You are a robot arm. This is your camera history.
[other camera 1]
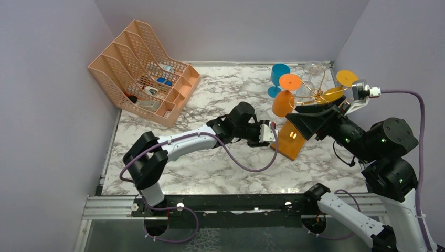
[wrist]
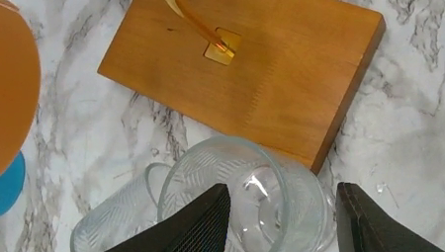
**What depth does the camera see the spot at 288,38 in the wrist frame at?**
approximately 30.6 centimetres

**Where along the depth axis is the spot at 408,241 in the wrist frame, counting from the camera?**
approximately 8.6 centimetres

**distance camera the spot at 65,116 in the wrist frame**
approximately 42.5 centimetres

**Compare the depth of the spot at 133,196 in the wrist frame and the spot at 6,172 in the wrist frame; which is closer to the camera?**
the spot at 133,196 in the wrist frame

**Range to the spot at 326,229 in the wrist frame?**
approximately 27.7 centimetres

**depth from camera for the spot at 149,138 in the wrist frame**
approximately 37.3 centimetres

